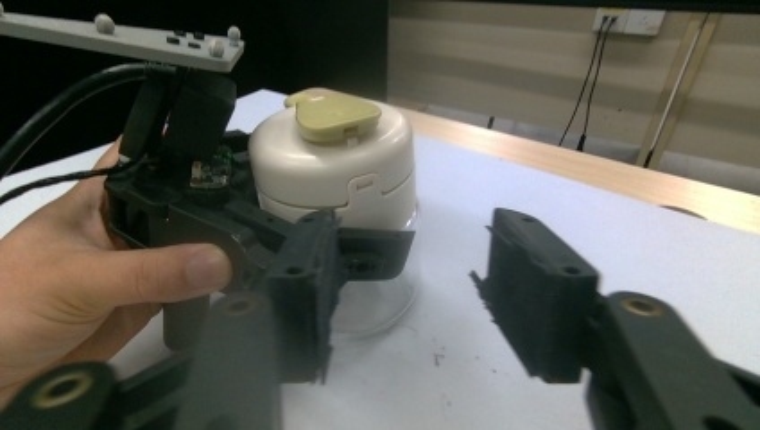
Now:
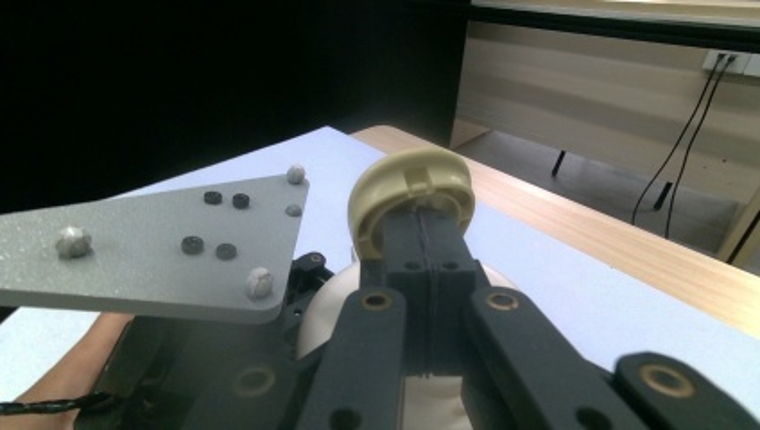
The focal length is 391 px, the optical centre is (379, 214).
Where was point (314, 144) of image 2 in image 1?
[254, 104]
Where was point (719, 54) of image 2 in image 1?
[604, 16]
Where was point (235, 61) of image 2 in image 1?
hidden
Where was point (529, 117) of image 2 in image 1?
[455, 87]
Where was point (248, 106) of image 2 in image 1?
hidden
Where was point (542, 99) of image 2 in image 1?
[464, 69]
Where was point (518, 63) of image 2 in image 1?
[440, 38]
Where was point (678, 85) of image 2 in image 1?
[576, 46]
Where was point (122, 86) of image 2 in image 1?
[52, 66]
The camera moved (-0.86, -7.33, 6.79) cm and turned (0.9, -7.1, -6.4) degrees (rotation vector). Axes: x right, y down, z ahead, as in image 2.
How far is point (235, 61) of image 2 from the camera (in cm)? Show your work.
In image 1: hidden, so can't triangulate
Depth ≈ 69.1 cm
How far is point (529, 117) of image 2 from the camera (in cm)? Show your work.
In image 1: (455, 87)
Lens distortion: small
Without the rotation = (455, 87) rotated by (-0.9, 7.1, 6.4) degrees = (520, 102)
Disparity in y = 102 − 117 = -15 px
Pixels from centre = 102 − 214 = -112 px
Depth = (focal length × move down − pixels from centre × move ahead) / disparity = (391 × (-7.33) − (-112) × 6.79) / (-15) = (-2866.03 − (-760.48)) / (-15) = -2105.55 / (-15) = 140.4 cm
